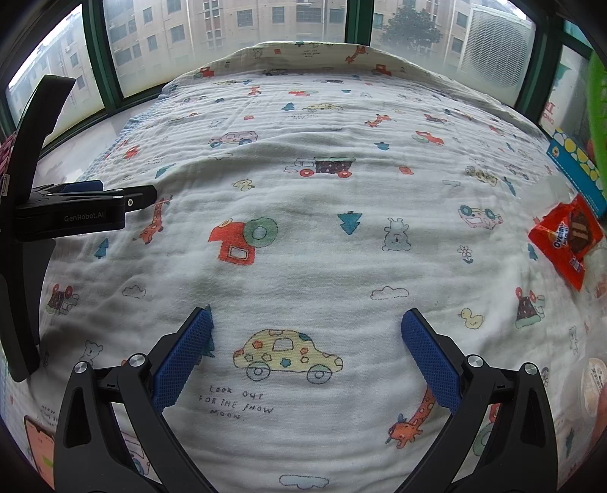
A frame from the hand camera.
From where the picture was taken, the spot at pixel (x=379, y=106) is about 27.5 cm away.
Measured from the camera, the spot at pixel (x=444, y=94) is 37.4 cm away.
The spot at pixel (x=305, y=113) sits 25.2 cm from the camera.
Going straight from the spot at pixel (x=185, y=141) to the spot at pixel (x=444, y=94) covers 52.2 cm.
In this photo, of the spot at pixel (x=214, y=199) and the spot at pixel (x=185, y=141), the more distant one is the spot at pixel (x=185, y=141).
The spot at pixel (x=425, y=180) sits 17.9 cm from the camera.
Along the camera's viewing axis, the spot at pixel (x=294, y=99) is 28.2 cm out.
